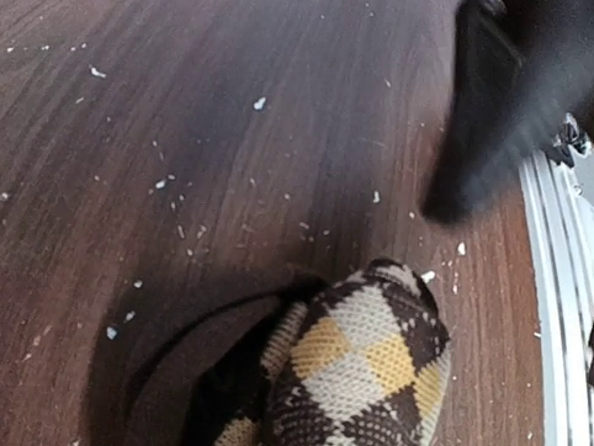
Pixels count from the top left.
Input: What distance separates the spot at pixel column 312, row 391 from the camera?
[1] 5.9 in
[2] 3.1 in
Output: 2
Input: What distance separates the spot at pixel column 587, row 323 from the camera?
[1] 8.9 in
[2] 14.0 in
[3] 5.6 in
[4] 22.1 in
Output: 1
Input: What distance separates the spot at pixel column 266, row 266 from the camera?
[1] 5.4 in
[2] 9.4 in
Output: 1
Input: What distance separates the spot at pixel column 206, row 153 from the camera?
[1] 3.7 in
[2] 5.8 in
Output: 2
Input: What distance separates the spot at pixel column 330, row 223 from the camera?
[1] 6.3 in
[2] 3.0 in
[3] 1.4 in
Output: 1
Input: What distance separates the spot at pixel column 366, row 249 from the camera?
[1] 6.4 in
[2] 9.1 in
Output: 1
